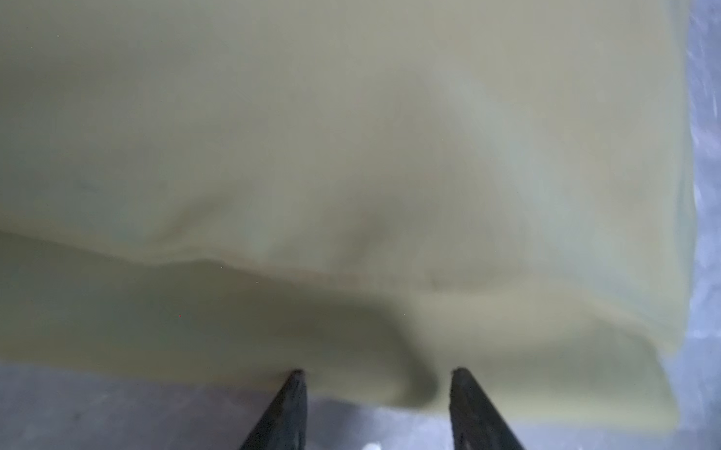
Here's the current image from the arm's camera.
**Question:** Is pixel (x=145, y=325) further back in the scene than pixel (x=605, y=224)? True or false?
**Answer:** False

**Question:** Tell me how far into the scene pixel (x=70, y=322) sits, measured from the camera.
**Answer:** Its depth is about 9.0 cm.

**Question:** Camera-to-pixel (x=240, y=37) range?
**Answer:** I'd say 10.0 cm.

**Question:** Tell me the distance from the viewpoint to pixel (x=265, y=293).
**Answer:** The camera is 10.5 cm from pixel (x=265, y=293).

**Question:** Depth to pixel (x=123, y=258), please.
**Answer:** Roughly 9.2 cm from the viewpoint.

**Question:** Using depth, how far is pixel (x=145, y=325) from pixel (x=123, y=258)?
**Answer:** I'd say 1.8 cm.

